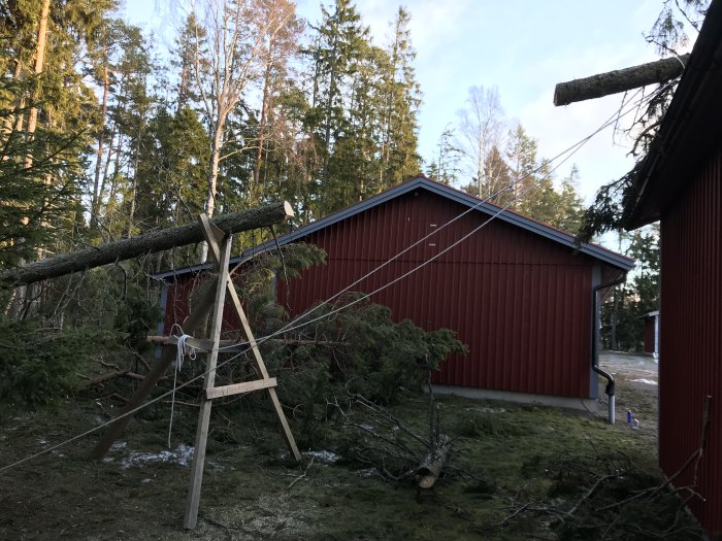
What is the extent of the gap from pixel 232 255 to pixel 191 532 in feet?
33.8

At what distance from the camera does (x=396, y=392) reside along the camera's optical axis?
10.0 metres

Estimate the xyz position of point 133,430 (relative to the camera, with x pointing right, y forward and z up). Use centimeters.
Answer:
(-307, 710, -216)

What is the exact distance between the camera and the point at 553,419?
380 inches

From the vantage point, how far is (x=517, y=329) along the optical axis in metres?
11.4

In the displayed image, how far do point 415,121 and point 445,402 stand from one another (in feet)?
80.1

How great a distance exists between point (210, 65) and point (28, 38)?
19.4 feet

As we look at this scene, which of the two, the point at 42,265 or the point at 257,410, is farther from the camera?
the point at 257,410

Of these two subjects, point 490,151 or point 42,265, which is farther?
point 490,151

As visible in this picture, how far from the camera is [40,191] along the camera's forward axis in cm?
452

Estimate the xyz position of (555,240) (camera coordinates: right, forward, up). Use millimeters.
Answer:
(4138, 11180, 637)

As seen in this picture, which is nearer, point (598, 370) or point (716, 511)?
point (716, 511)

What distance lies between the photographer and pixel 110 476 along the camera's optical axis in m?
5.38

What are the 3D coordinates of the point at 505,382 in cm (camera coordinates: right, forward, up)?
(314, 1137, -243)

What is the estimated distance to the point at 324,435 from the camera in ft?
22.1

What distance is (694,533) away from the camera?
3.84 m

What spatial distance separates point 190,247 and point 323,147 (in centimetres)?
1190

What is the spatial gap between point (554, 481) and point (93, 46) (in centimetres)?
1939

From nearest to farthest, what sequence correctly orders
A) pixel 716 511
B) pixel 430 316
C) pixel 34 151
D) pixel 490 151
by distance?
pixel 716 511 → pixel 34 151 → pixel 430 316 → pixel 490 151

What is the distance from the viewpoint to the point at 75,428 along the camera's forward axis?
7.16 m

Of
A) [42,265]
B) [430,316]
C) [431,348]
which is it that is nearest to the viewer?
[42,265]

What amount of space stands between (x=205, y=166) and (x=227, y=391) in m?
16.3

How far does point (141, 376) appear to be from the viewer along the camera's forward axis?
7383mm
